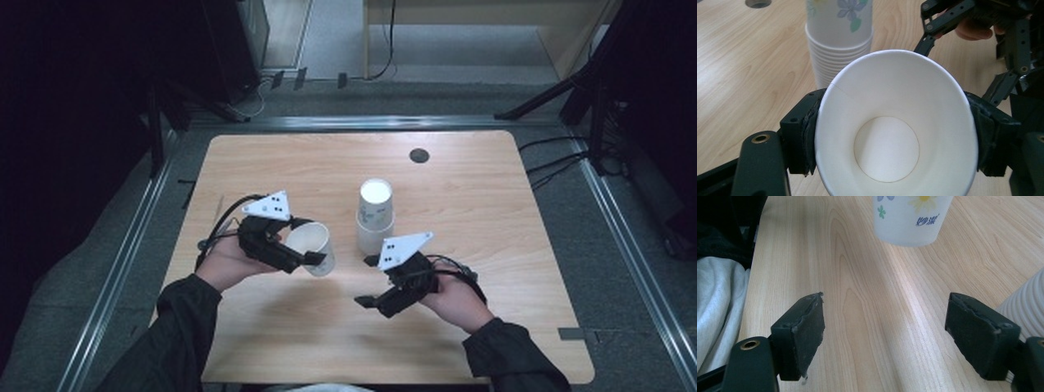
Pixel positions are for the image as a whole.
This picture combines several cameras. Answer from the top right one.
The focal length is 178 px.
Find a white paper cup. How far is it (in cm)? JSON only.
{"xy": [893, 126], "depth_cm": 10.8}
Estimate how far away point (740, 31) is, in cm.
31.3
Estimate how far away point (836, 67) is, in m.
0.193
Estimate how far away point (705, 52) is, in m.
0.277
